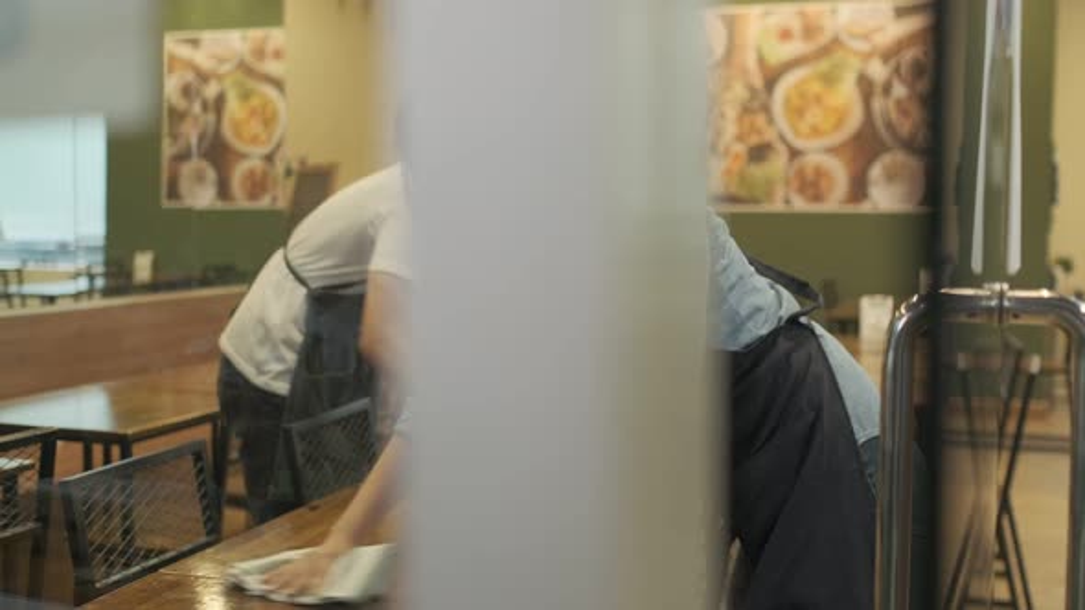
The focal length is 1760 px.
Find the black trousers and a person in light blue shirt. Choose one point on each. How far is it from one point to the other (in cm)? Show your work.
Black trousers: pixel (254, 438), depth ≈ 475.1 cm
Person in light blue shirt: pixel (771, 311), depth ≈ 472.9 cm
Gap across the image ≈ 143.1 cm
Depth gap = 475.1 − 472.9 = 2.2 cm
Distance = √(gap across the image² + depth gap²) = √(143.1² + 2.2²) = 143.1 cm
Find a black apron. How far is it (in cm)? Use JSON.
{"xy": [324, 377], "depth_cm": 454.9}
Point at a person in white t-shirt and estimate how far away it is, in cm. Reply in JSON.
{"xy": [289, 316], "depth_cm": 464.8}
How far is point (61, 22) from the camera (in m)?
4.895
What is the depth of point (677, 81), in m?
3.647
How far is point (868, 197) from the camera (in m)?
4.276
